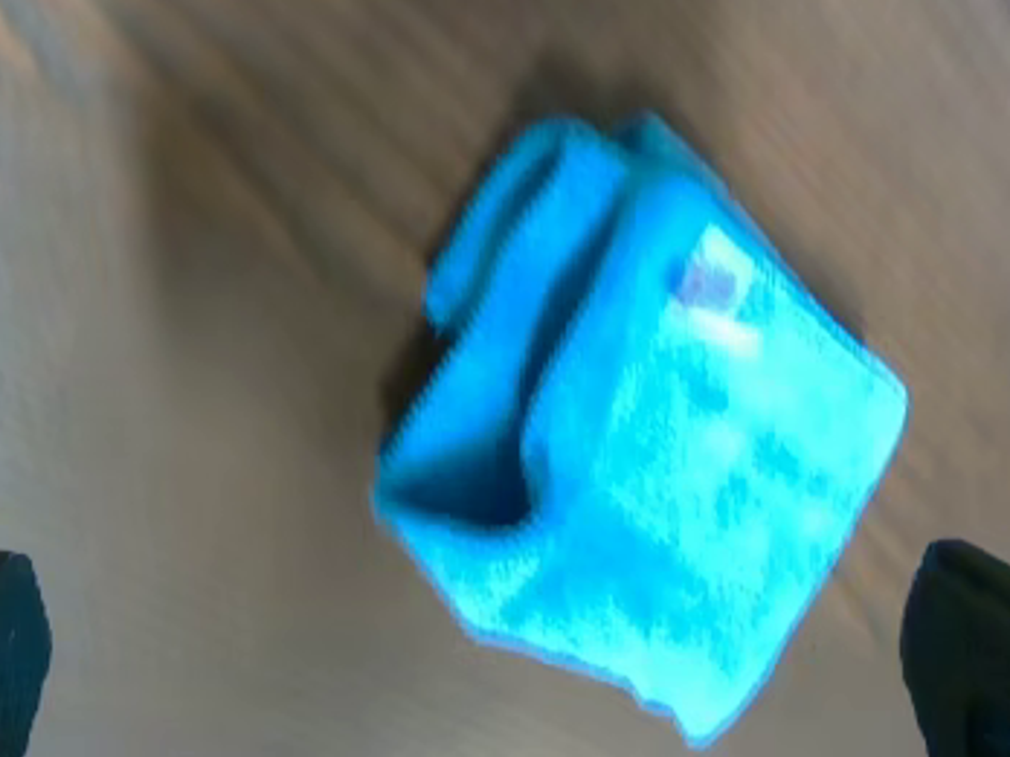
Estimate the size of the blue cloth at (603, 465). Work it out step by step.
Actual span ≈ 12.1 cm
Opposite edges: (499, 643), (747, 221)
Span in pixels = √((747 − 499)² + (643 − 221)²) = 489 px
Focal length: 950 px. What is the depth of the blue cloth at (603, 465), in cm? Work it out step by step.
Depth = focal length × actual span ÷ span in pixels = 950 × 12.1 ÷ 489 = 23.5 cm
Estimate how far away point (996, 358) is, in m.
0.364
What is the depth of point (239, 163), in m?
0.223
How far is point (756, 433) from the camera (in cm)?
25.4
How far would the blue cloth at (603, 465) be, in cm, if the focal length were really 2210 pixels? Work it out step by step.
Depth = focal length × actual span ÷ span in pixels = 2210 × 12.1 ÷ 489 = 54.7 cm
